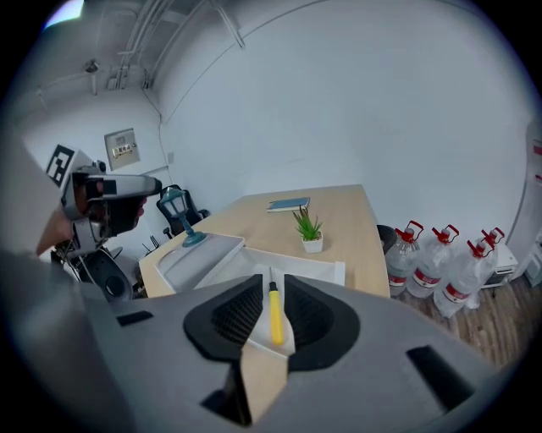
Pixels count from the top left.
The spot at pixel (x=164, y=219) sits 1.68 meters from the camera.
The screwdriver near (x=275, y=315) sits 0.18 meters from the camera.
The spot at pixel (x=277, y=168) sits 0.94 meters from the camera.
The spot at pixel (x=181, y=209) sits 0.33 meters from the camera.
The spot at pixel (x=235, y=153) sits 1.05 meters from the camera.
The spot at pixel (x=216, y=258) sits 0.27 meters from the camera.
